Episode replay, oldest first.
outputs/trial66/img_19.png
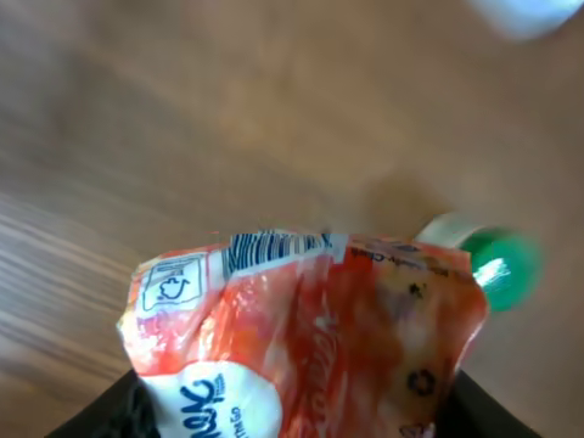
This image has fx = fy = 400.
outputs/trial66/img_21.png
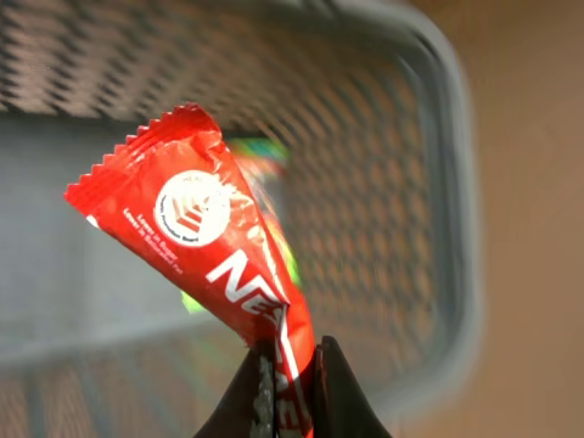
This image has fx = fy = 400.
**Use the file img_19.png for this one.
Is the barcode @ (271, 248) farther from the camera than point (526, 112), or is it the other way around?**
point (526, 112)

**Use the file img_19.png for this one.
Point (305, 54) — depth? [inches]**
13

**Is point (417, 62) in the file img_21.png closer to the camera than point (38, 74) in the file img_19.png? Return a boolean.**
False

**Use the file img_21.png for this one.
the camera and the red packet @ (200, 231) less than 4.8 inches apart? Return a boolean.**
True

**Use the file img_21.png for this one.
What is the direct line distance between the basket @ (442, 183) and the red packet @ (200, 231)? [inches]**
12

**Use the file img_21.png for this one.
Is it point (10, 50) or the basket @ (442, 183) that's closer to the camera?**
point (10, 50)

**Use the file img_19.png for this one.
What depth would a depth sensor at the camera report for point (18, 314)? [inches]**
13

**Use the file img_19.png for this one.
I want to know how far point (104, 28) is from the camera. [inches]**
12

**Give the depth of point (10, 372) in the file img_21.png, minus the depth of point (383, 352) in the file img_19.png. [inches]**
10

